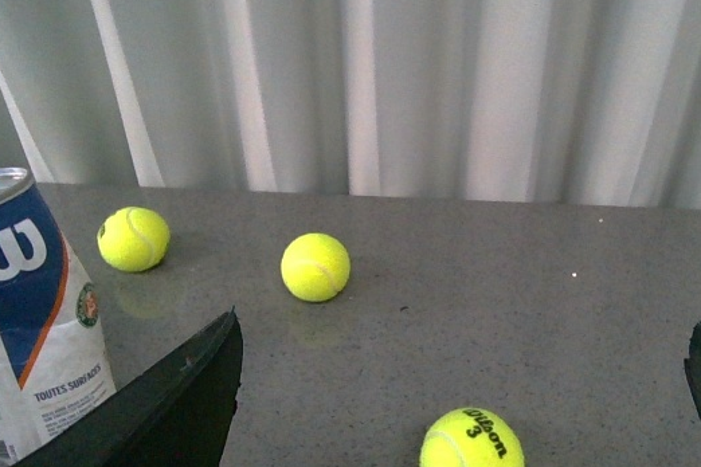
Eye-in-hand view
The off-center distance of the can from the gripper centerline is 213 millimeters left.
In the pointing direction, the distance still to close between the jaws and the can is 135 millimeters.
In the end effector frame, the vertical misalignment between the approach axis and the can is 155 millimeters down.
